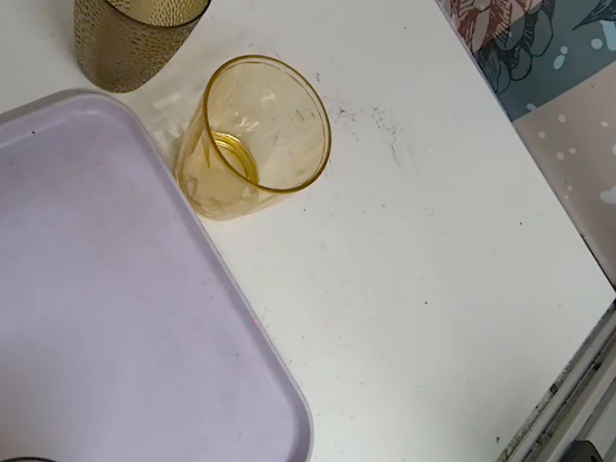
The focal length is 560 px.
The camera's distance to the surface at (373, 438) comes out to 41 cm.
Of the two, the surface at (284, 271) and the surface at (55, 109), the one nearest the camera is the surface at (55, 109).
Depth-wise, of the surface at (191, 22) and the surface at (318, 24), the nearer is the surface at (191, 22).
The scene depth at the surface at (291, 209) is 43 cm.
Relative to the camera, the surface at (481, 342) sits at a depth of 49 cm.
Measured point to point, the surface at (373, 438) and the surface at (191, 22) are 29 cm apart.
